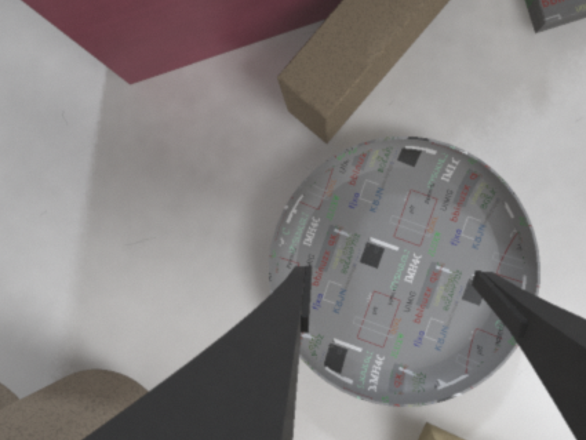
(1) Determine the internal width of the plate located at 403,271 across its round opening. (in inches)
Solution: 5.2 inches
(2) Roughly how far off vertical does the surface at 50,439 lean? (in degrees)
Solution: 0 degrees
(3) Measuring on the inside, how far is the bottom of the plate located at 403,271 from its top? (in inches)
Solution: 0.6 inches
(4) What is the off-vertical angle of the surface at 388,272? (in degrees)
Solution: 90 degrees
